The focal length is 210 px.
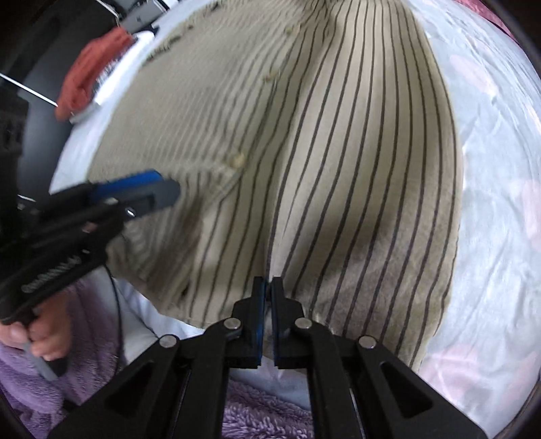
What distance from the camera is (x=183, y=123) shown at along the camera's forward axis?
0.199 meters

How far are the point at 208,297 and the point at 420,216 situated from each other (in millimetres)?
158

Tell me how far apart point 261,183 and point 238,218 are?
31 mm

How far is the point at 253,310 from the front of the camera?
9.0cm

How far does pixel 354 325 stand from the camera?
0.109m

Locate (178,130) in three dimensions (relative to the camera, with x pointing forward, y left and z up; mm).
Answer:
(198, 101, 108)

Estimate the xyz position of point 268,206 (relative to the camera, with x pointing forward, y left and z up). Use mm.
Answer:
(144, 1, 15)

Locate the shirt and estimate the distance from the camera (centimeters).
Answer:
(355, 152), 12.8 centimeters

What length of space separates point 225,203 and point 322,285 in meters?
0.093

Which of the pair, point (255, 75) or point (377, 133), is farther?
point (255, 75)

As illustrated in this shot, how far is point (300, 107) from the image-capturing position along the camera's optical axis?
5.67 inches

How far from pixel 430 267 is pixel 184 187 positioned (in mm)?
198

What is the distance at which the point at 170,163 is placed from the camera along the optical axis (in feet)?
0.614

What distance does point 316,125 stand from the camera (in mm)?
137

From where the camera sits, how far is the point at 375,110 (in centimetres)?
12.8

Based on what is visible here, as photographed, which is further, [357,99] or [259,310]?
[357,99]

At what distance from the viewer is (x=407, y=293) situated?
0.101 meters
